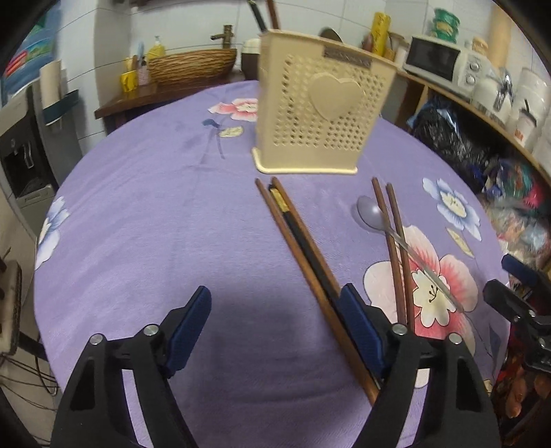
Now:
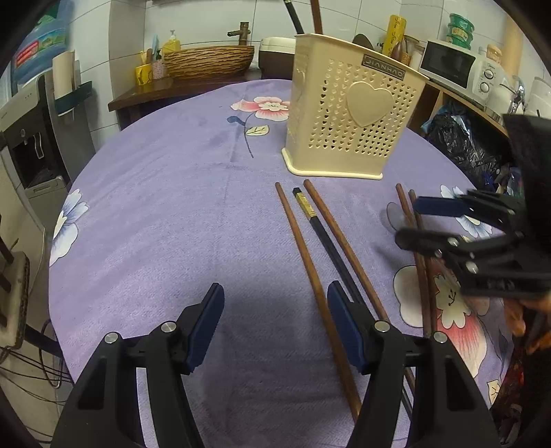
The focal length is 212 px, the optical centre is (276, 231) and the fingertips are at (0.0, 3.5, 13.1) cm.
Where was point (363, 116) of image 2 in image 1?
[329, 109]
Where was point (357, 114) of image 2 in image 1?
[323, 108]
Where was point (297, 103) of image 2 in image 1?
[262, 101]
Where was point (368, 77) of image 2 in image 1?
[332, 69]
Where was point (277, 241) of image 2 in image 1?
[238, 239]
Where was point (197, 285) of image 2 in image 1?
[161, 284]
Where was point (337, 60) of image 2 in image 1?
[297, 54]
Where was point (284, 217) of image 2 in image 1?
[248, 215]
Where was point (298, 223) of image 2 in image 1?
[262, 221]
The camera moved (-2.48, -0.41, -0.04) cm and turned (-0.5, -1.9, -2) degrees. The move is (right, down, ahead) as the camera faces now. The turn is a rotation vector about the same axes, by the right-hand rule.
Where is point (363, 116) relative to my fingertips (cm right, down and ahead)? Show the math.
In image 1: (329, 109)
Lens distortion: too large to triangulate
Estimated depth ≈ 17.6 cm
Right of the camera ≈ 8.7 cm
Down from the camera ≈ -11.5 cm
From the fingertips = (right, down, depth) - fingertips = (8.7, -11.5, 17.6) - (0.0, 3.5, 13.1) = (8.7, -15.0, 4.5) cm
Between the fingers? no
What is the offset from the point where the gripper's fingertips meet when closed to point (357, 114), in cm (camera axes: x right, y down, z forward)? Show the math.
In image 1: (323, 108)
Lens distortion: too large to triangulate
Estimated depth ≈ 17.4 cm
Right of the camera ≈ 8.0 cm
Down from the camera ≈ -11.5 cm
From the fingertips = (right, down, depth) - fingertips = (8.0, -11.5, 17.4) - (0.0, 3.5, 13.1) = (8.0, -15.0, 4.3) cm
Between the fingers? no
